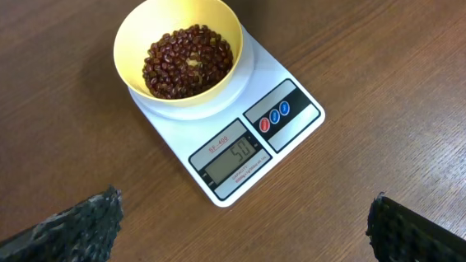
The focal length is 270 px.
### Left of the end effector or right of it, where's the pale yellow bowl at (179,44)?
left

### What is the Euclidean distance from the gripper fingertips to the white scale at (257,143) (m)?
0.184 m

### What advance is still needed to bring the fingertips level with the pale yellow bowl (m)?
0.222 m

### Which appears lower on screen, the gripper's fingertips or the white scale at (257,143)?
the gripper's fingertips

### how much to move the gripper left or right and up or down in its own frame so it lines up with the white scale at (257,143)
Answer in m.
right by 0.009 m and down by 0.078 m

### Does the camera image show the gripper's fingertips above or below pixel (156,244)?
above

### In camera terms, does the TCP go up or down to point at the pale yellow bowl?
up

